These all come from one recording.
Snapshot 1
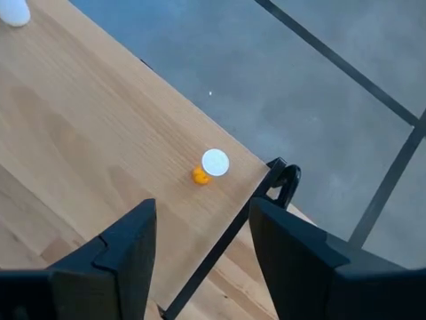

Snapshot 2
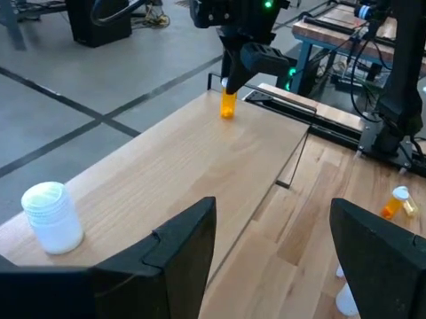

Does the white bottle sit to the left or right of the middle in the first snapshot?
left

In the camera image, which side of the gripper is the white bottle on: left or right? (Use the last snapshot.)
left

